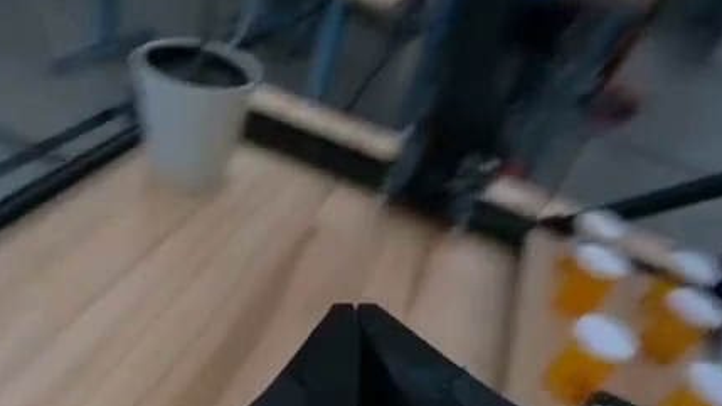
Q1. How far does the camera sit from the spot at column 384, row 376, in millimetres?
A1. Looks like 78 millimetres.

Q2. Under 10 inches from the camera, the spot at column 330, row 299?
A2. No

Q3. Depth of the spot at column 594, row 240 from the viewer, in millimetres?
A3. It's about 601 millimetres away.

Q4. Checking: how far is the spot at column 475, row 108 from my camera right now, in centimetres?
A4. Around 67.3 centimetres.

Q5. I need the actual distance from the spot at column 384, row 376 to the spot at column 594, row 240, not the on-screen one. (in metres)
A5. Roughly 0.577 metres in a straight line.

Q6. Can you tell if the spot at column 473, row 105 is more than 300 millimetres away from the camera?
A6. Yes

